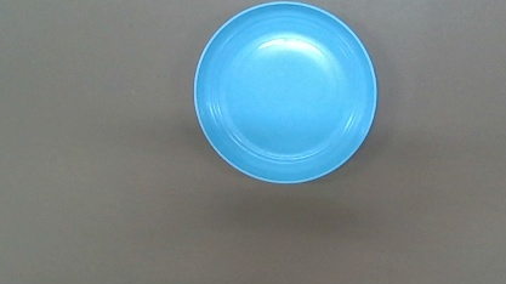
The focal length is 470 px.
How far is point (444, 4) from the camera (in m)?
0.506
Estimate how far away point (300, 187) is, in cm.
55.5
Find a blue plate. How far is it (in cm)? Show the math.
Position in the image: (284, 81)
Edges: (194, 92), (375, 92)
Span in pixels = 375 - 194 = 181 px
True span ≈ 19.6 cm
Distance = focal length · true span / span in pixels = 470 · 19.6 / 181 = 50.9 cm
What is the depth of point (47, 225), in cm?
57.6
